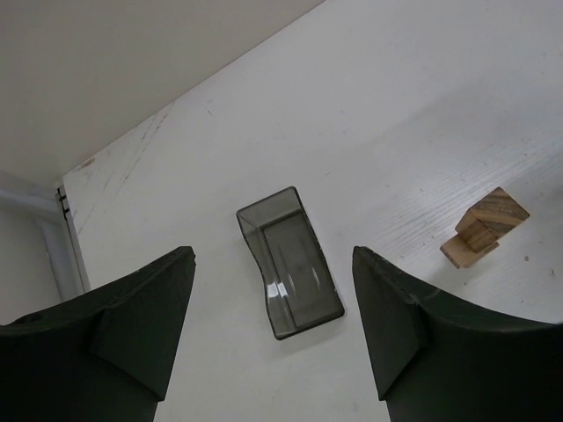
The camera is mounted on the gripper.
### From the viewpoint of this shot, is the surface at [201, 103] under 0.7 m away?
Yes.

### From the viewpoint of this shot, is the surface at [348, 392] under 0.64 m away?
Yes.

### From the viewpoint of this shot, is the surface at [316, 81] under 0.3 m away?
No.

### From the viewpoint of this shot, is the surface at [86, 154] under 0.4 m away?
No.

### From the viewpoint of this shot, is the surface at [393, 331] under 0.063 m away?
No.

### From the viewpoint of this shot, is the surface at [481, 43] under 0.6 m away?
Yes.

